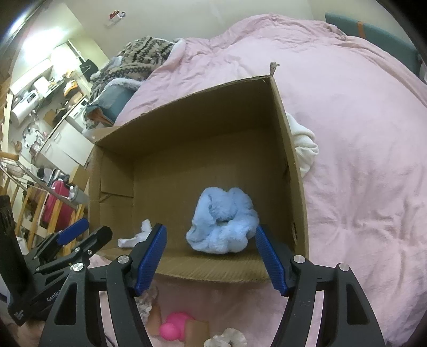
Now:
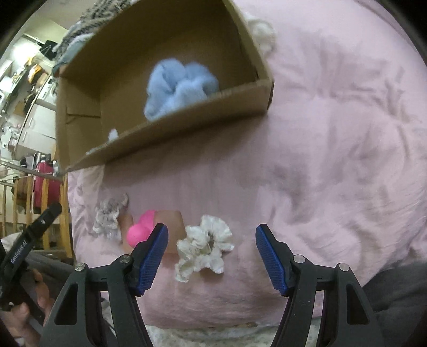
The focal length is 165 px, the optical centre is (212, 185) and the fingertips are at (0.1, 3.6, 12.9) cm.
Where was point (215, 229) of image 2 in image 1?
[234, 340]
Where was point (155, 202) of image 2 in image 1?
[184, 306]
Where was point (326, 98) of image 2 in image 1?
[348, 229]
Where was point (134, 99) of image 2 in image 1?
[171, 198]
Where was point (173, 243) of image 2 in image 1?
[201, 344]
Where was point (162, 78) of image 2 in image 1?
[208, 210]
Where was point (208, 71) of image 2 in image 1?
[251, 206]
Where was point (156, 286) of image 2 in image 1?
out of view
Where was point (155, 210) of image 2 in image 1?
[185, 315]
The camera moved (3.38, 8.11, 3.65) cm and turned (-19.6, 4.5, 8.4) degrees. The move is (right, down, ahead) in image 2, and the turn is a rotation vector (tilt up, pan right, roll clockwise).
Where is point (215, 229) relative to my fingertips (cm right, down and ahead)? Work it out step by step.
Match in image 1: (234, 340)
Lens distortion: too large to triangulate
Depth by eye ≈ 14.1 cm
Right of the camera = (x − centre x) × depth ÷ focal length = (215 − 212) × 14.1 ÷ 165 = 0.3 cm
Down from the camera = (y − centre y) × depth ÷ focal length = (229 − 185) × 14.1 ÷ 165 = 3.8 cm
From the fingertips = (right, down, depth) − fingertips = (0.3, 3.8, 14.1) − (0.1, 3.6, 12.9) = (0.2, 0.2, 1.2) cm
Would the fingertips close on that exact spot? maybe
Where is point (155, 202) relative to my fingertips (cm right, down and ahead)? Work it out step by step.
Match in image 1: (184, 306)
Lens distortion: too large to triangulate
Depth by eye ≈ 18.8 cm
Right of the camera ≈ -6.8 cm
Down from the camera ≈ 2.1 cm
From the fingertips = (right, down, depth) − fingertips = (-6.8, 2.1, 18.8) − (0.1, 3.6, 12.9) = (-6.9, -1.5, 5.9) cm
Would the fingertips close on that exact spot? no
